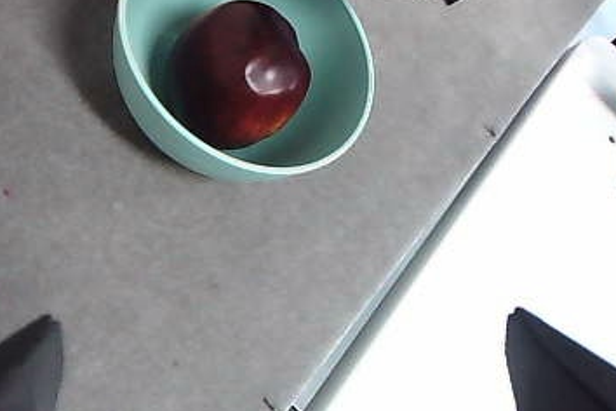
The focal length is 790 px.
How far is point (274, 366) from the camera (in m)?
0.352
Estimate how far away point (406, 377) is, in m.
0.382
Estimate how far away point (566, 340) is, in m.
0.108
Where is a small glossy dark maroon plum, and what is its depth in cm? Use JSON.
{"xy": [241, 65], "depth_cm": 33.5}
